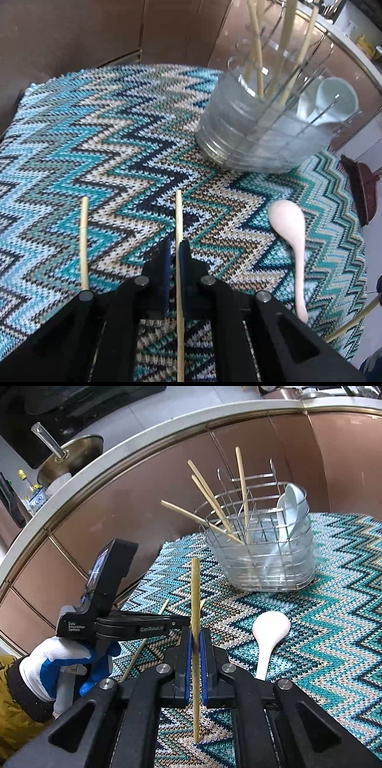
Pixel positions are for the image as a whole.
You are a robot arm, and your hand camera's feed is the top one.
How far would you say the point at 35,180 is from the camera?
0.131 m

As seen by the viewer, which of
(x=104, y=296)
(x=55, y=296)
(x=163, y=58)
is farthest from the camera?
(x=163, y=58)

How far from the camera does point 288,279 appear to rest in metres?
0.158

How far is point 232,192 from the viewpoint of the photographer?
182mm

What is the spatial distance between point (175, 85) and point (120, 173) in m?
0.163

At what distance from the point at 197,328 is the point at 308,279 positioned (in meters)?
0.143

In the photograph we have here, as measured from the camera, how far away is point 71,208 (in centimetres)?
13.3

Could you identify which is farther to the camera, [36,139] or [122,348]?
[36,139]

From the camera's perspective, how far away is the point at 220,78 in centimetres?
13.0

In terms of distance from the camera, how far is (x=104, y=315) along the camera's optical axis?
2.38 inches

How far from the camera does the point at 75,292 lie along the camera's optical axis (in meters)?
0.106

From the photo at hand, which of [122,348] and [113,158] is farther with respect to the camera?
[113,158]

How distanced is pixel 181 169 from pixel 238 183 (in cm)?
6.3

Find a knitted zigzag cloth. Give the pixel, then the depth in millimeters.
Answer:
(96, 153), 161 millimeters

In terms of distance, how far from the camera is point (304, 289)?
0.157 meters

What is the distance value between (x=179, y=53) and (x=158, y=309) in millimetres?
755

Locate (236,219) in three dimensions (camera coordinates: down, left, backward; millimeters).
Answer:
(27, -44, -171)

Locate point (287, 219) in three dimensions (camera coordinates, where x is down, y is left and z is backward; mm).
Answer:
(29, -104, -172)
